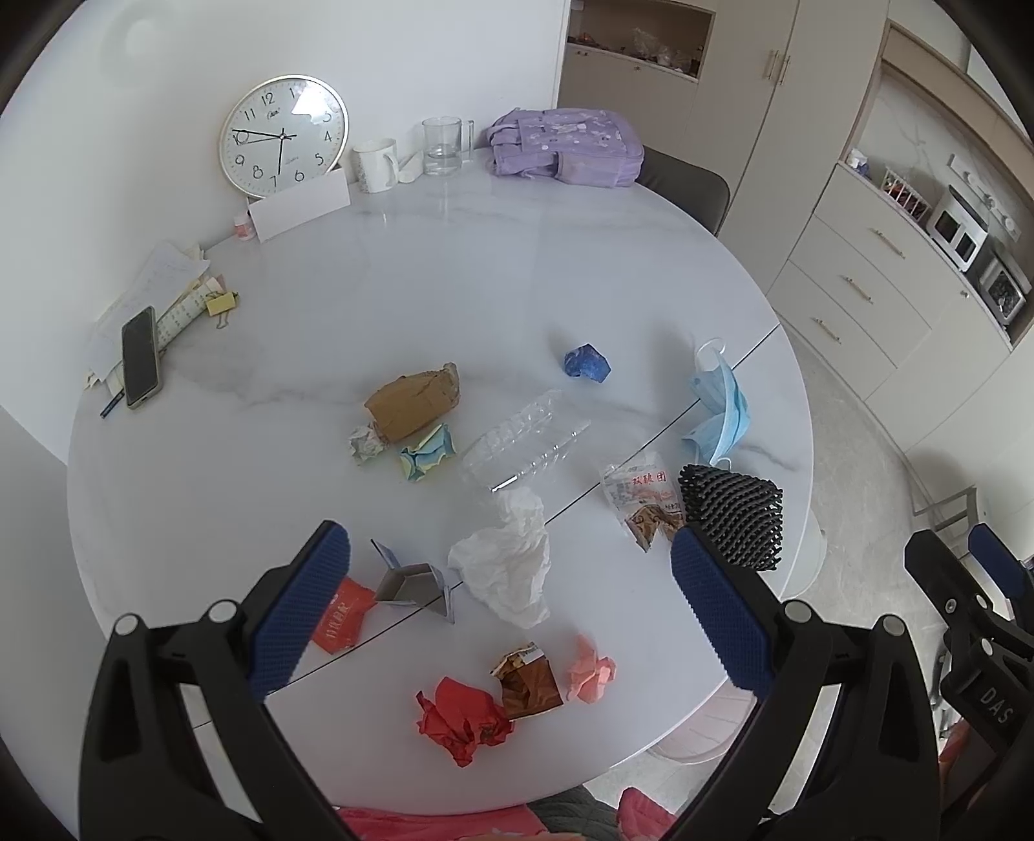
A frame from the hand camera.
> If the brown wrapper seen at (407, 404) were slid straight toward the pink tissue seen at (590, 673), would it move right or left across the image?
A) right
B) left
A
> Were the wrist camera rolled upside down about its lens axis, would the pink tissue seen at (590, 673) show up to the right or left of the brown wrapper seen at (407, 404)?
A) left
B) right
A
